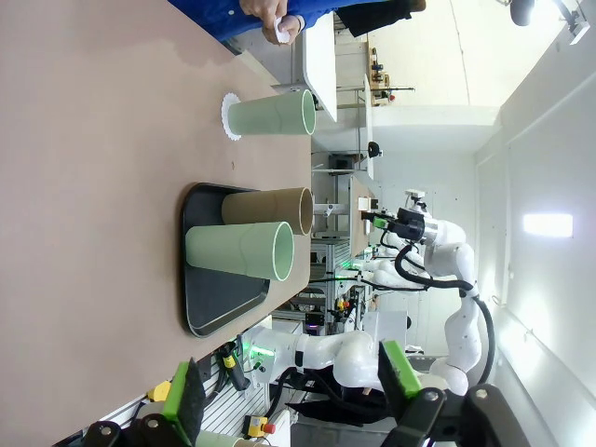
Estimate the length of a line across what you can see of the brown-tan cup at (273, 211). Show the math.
True span ~ 16.4 cm
Endpoints: (222, 211), (312, 211)
Apparent span = 312 - 222 = 90 px
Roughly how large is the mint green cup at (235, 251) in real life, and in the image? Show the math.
True span ~ 16.2 cm
Endpoints: (186, 251), (293, 251)
Apparent span = 293 - 186 = 107 px
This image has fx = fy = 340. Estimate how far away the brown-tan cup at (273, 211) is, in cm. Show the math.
Distance = focal length * true span / apparent span = 340 * 16.4 / 90 = 62.0 cm
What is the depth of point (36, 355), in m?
0.256
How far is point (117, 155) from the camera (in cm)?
36.0
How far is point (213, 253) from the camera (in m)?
0.464
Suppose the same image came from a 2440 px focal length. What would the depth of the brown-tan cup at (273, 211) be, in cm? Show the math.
Distance = focal length * true span / apparent span = 2440 * 16.4 / 90 = 444.6 cm
